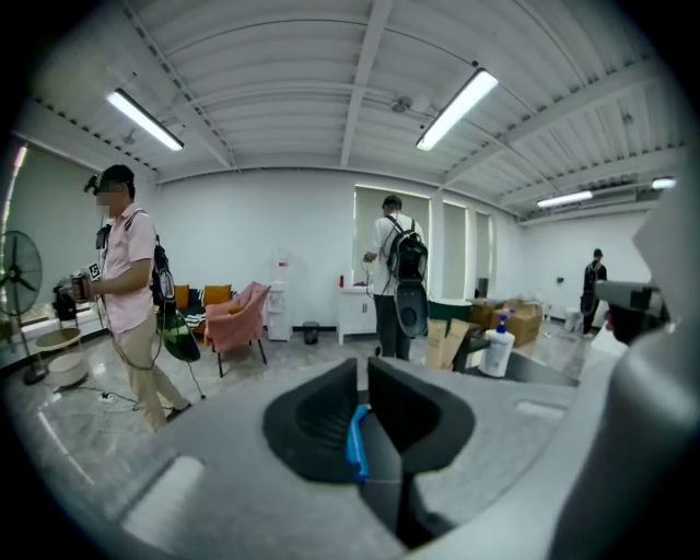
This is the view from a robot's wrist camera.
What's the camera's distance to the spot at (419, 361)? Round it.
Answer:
1.72 meters
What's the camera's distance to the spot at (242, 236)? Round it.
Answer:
2.21 meters
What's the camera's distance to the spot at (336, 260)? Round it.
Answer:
2.51 meters
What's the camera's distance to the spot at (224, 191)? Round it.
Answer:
2.09 meters
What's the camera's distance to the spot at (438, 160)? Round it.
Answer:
2.10 meters
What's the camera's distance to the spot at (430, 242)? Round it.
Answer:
2.91 meters
